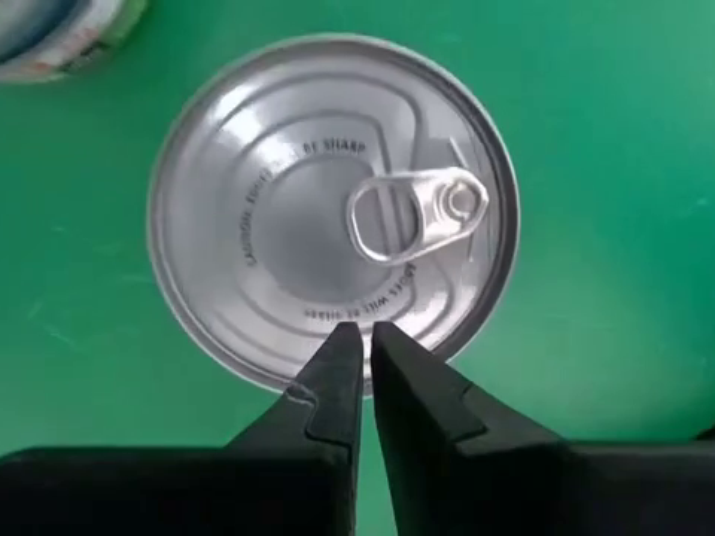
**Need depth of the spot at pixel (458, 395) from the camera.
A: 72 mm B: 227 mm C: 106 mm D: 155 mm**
A

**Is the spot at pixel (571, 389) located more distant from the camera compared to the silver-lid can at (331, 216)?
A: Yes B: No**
A

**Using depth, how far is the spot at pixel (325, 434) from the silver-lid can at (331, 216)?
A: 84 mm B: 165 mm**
A

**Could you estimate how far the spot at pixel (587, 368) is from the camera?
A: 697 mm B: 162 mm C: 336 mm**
B

